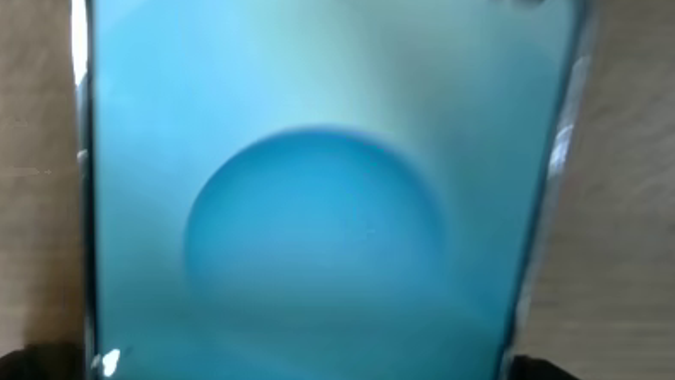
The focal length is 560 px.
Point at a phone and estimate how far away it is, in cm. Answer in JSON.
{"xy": [328, 81], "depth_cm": 8.3}
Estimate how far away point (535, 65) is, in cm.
8.5
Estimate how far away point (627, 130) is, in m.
0.093
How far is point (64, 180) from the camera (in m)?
0.088
